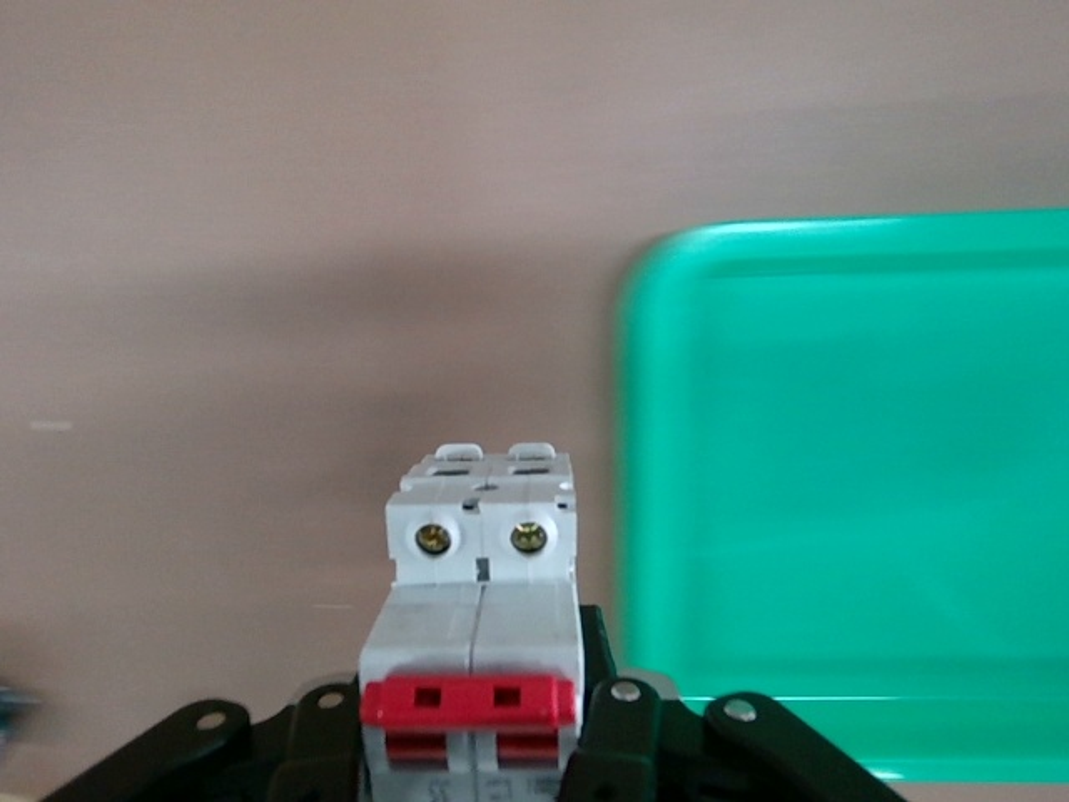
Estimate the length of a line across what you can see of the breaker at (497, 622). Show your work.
Actual span ≈ 3.5 cm
Endpoints: (376, 622), (578, 622)
Span in pixels = 578 − 376 = 202 px
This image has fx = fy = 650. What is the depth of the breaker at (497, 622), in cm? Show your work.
Distance from the camera = focal length × actual span ÷ span in pixels = 650 × 3.5 ÷ 202 = 11.3 cm
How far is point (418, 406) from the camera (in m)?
0.291
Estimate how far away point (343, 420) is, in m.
0.295
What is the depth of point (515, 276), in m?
0.273
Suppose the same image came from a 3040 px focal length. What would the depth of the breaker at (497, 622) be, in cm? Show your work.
Distance from the camera = focal length × actual span ÷ span in pixels = 3040 × 3.5 ÷ 202 = 52.7 cm
